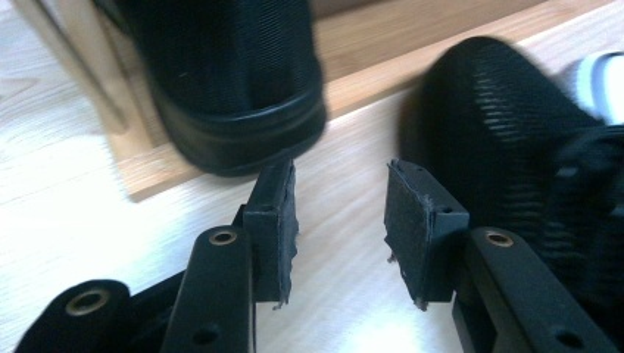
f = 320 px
The matching black shoe at (x=499, y=133) appears at a camera distance of 5.5 inches.
Pixel (x=599, y=15) appears at a camera distance of 11.1 inches.
Pixel (x=53, y=286) appears at a camera distance of 5.6 inches.
Pixel (x=236, y=236) appears at a camera distance of 2.9 inches.
Pixel (x=172, y=193) appears at a camera distance of 6.6 inches.
